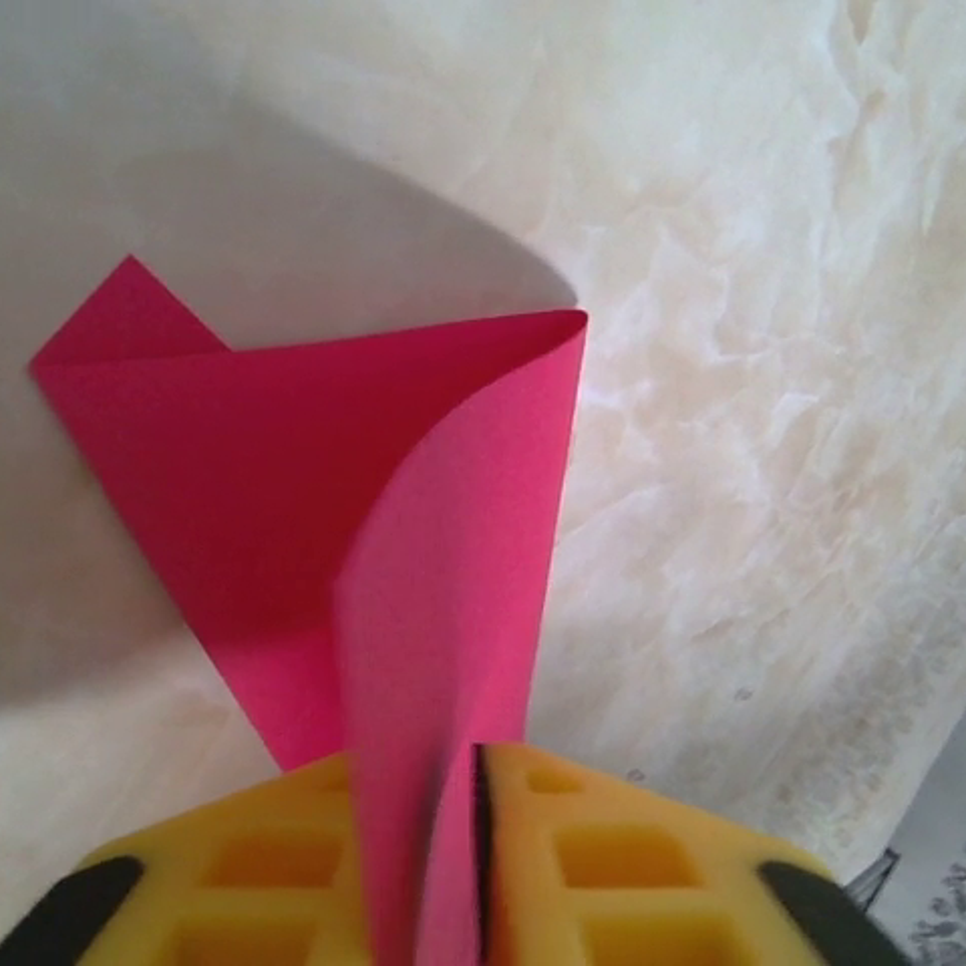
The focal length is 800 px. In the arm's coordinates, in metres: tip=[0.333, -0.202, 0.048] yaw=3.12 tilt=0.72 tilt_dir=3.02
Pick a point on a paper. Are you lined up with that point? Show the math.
Paper: at (339, 504)
Spot straight below the gripper: (326, 663)
Gap right in the image ≈ 0.003 m
Gap up in the image ≈ 0.026 m
Image right, in the arm's axes = (cos(yaw), sin(yaw)) = (cos(3.12), sin(3.12)) = (-1.000, 0.022)
Image up, in the arm's axes = (-sin(yaw), cos(yaw)) = (-0.022, -1.000)
Move = gap right · image right + gap up · image up = 0.003 · (-1.000, 0.022) + 0.026 · (-0.022, -1.000) = (-0.004, -0.026) m
Target = tip + move = (0.333, -0.202) + (-0.004, -0.026) = (0.329, -0.228) m
Distance to move = √((-0.004)² + (-0.026)²) = 0.026 m
Lined up (within 0.02 m)? 0.026 ≥ 0.02, so no
